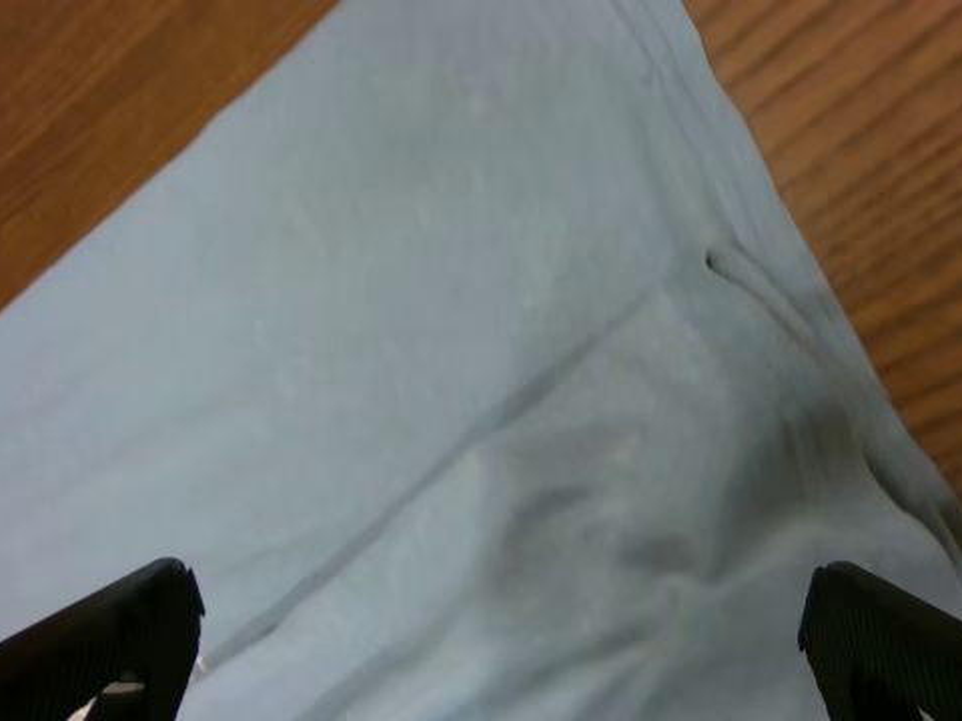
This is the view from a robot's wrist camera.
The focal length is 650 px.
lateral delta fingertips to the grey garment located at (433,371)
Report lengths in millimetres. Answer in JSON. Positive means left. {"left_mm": 22}
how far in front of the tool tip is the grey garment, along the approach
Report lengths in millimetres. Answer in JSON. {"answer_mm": 114}
